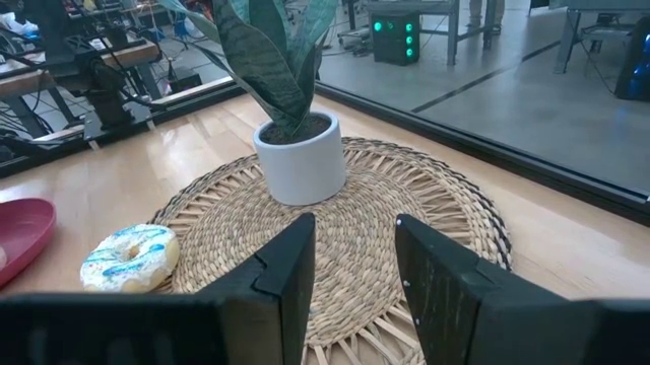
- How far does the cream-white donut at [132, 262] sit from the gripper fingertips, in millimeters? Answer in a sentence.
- The Euclidean distance from the gripper fingertips to the cream-white donut at [132, 262] is 263 millimeters.
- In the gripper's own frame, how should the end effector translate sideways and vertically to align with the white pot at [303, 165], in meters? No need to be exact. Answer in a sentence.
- To center the white pot at [303, 165] on the tool axis, the gripper moves 0.03 meters to the left and 0.05 meters down.
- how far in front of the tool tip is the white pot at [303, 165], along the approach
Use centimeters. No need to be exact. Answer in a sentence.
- Only counting the approach direction, the white pot at [303, 165] is forward of the fingertip plane by 23 centimeters.
